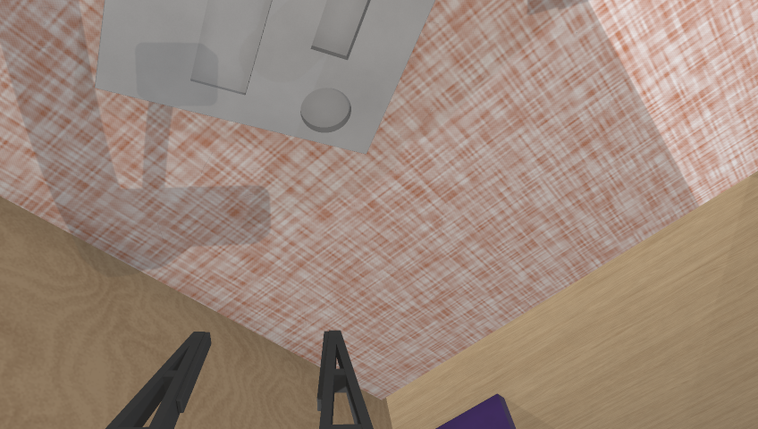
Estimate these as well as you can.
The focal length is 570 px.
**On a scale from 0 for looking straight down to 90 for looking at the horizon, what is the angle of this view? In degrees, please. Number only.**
41

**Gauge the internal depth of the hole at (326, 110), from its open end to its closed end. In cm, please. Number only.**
0.8

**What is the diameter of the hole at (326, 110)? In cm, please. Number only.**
4.0

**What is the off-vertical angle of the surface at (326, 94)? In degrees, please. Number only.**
90

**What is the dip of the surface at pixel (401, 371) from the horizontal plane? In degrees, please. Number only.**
0

